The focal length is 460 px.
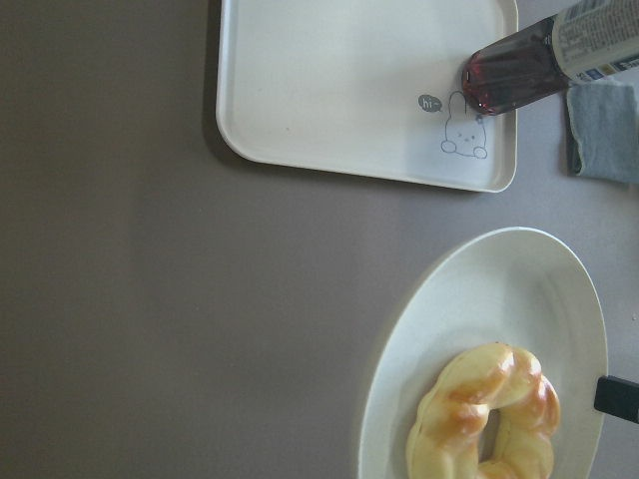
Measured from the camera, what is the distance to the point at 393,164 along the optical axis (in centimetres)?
41.4

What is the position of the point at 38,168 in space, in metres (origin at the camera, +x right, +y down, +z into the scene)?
(-0.174, -0.046, 0.287)

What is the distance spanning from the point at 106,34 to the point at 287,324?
0.240m

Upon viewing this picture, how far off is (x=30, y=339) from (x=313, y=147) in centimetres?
23.8

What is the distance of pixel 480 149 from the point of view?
0.466 m

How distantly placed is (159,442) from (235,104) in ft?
0.801

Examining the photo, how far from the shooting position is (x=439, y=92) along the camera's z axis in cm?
44.2

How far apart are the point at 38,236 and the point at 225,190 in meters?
0.123

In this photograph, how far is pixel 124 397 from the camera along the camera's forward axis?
30.6 centimetres

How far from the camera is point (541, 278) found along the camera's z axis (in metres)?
0.255

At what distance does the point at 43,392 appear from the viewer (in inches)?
11.19

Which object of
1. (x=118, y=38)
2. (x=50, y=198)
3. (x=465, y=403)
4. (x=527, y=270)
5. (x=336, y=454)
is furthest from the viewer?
(x=336, y=454)

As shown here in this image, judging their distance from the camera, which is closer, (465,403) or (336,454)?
(465,403)

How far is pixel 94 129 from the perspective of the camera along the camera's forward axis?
0.993 ft

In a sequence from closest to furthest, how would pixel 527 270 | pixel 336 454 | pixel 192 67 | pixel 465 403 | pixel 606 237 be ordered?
1. pixel 465 403
2. pixel 527 270
3. pixel 192 67
4. pixel 336 454
5. pixel 606 237

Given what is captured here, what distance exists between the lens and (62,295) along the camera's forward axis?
291 millimetres

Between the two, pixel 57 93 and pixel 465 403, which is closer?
pixel 465 403

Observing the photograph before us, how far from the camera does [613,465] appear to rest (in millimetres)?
552

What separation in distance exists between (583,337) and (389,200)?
0.629 feet

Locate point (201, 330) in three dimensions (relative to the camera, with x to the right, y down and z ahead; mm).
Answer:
(-85, 63, 331)

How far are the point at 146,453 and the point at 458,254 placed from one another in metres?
0.245

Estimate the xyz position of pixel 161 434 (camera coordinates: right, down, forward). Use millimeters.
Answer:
(-108, 131, 316)

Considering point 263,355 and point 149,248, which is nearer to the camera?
point 149,248
